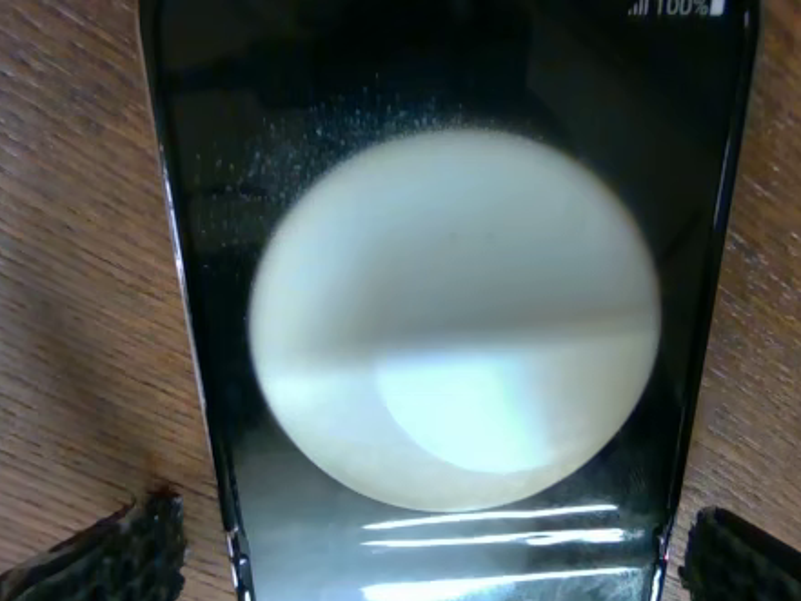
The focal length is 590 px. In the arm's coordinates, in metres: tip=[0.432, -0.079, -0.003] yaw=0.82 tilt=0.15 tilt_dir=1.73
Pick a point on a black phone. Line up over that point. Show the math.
Black phone: at (293, 80)
Where the gripper would land: (439, 531)
Offset right in the image ~ -0.018 m
Offset up in the image ~ 0.068 m
Image right, in the arm's axes = (cos(yaw), sin(yaw)) = (cos(0.82), sin(0.82)) = (0.682, 0.731)
Image up, in the arm's axes = (-sin(yaw), cos(yaw)) = (-0.731, 0.682)
Move = offset right * image right + offset up * image up = -0.018 * (0.682, 0.731) + 0.068 * (-0.731, 0.682) = (-0.062, 0.033) m
Goal = tip + move = (0.432, -0.079) + (-0.062, 0.033) = (0.370, -0.046) m
Distance to move = sqrt((-0.062)**2 + 0.033**2) = 0.070 m
Already lined up (within 0.02 m)? 0.070 >= 0.02, so no
